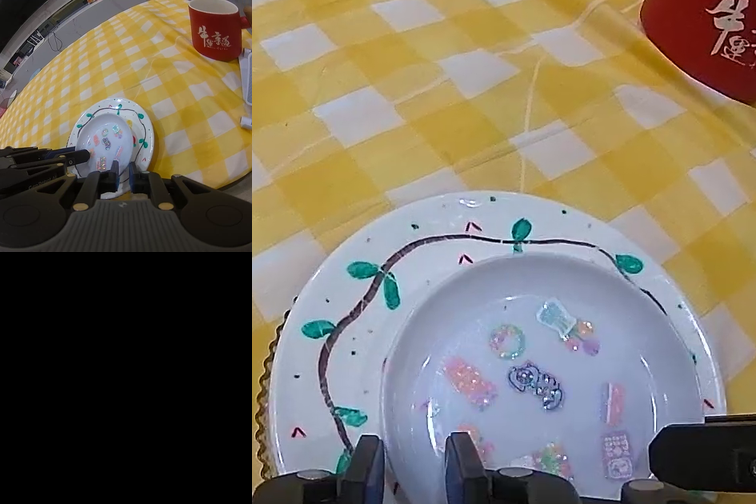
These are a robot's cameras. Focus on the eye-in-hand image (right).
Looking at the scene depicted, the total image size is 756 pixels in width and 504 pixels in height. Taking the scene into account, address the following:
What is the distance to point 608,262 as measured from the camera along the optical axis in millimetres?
206

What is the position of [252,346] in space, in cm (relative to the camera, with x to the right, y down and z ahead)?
(-8.2, 3.0, 18.3)

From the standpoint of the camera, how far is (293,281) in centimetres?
19.9

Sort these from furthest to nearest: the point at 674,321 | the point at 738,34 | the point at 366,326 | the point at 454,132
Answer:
the point at 738,34
the point at 454,132
the point at 674,321
the point at 366,326

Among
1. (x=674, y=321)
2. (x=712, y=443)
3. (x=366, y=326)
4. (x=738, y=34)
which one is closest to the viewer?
(x=712, y=443)

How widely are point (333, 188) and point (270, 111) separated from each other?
0.05m

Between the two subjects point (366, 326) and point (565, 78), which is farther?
point (565, 78)

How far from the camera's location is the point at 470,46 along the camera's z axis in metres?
0.29

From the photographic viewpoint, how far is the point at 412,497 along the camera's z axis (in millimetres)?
154

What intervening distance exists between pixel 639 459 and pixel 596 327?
0.04 metres

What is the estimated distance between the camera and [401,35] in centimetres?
28.2

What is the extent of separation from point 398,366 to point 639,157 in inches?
6.21

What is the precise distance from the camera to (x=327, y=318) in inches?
6.80

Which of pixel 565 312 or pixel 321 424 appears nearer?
pixel 321 424

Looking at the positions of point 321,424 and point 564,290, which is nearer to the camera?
point 321,424

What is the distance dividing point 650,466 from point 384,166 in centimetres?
15.0

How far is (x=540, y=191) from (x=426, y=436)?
11.9 centimetres

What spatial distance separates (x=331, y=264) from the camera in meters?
0.18

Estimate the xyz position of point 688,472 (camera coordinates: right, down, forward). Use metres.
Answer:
(0.055, 0.062, 0.159)

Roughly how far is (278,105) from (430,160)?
0.233ft

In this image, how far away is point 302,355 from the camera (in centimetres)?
16.4

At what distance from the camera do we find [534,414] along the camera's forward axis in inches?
6.87

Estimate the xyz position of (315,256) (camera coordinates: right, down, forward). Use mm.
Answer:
(-67, 1, 206)
